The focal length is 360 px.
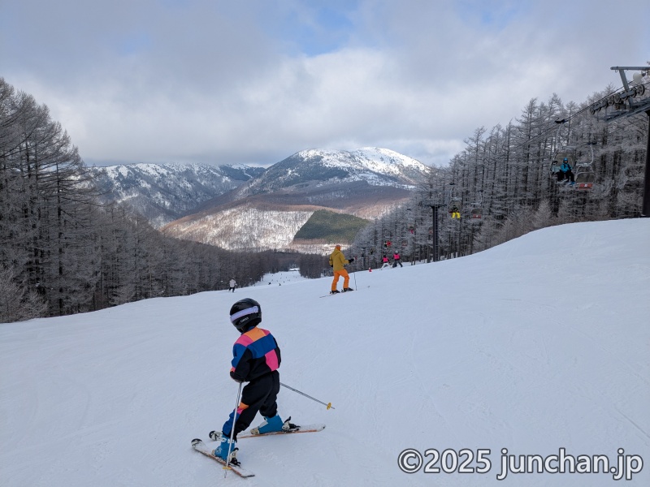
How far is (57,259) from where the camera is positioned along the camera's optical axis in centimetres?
2327

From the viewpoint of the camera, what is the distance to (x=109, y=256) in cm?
3816

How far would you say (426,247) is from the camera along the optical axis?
56.7 m

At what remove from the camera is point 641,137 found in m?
27.7

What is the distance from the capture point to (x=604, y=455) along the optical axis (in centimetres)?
348

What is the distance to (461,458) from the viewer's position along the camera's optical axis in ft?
11.9

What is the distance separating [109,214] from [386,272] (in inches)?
1343

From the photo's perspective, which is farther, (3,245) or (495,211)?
(495,211)

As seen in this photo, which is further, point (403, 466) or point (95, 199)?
point (95, 199)

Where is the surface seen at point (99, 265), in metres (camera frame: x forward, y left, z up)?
(32.88, 20.84, -2.07)

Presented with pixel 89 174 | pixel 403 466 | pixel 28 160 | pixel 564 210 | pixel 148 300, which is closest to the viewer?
pixel 403 466

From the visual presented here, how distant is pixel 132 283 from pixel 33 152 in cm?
1905

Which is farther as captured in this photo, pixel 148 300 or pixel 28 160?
pixel 28 160

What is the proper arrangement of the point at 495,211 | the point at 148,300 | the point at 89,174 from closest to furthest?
the point at 148,300 < the point at 89,174 < the point at 495,211

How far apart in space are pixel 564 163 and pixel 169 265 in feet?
163

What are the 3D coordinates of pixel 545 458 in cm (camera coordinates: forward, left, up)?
(354, -220, -214)

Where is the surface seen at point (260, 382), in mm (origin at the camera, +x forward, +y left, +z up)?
(3729, 677, -1461)

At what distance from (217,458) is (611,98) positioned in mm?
16285

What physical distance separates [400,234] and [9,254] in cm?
5571

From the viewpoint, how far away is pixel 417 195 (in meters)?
54.5

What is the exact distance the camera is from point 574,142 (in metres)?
36.4

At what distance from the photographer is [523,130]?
3962cm

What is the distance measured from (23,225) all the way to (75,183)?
5553 mm
